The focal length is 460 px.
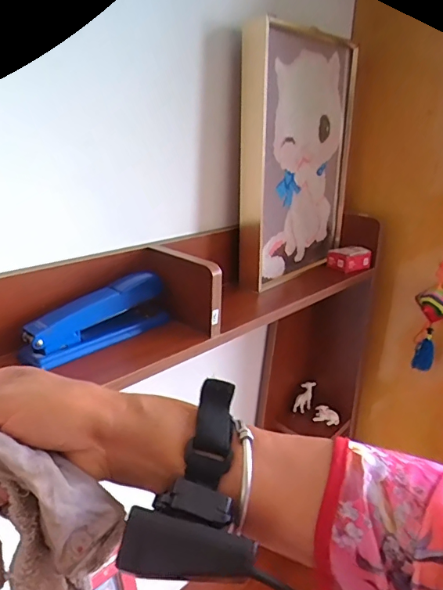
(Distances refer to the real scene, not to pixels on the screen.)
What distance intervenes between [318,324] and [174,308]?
41.2 cm

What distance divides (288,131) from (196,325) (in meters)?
0.274

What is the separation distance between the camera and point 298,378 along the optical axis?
843 mm

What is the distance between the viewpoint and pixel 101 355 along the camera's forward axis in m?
0.438

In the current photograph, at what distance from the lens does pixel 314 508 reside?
0.258 metres

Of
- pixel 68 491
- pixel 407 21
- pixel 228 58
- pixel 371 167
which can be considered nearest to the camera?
pixel 68 491

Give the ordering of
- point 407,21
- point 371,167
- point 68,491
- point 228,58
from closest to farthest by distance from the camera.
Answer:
point 68,491 → point 228,58 → point 407,21 → point 371,167

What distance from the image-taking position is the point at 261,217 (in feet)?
1.835

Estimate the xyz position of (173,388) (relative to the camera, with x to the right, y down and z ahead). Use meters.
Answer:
(-0.073, 0.142, 0.691)

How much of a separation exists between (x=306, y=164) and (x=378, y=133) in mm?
197

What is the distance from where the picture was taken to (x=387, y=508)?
0.254m

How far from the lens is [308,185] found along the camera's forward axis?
63.3 cm

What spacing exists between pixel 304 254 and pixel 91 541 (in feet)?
1.686

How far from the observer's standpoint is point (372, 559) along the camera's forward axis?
9.68 inches

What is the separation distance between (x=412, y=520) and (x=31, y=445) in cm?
21.5

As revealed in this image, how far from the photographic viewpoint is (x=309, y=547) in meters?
0.259

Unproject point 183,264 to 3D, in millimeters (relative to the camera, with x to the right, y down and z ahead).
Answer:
(-38, -31, 462)

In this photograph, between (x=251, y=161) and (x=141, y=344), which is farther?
(x=251, y=161)

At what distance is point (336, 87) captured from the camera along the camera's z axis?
62.6 centimetres

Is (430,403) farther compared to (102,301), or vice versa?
(430,403)

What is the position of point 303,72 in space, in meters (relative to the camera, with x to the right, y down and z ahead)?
(0.100, -0.274, 0.561)

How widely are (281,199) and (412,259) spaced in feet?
0.943

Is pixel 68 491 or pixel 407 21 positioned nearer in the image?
pixel 68 491
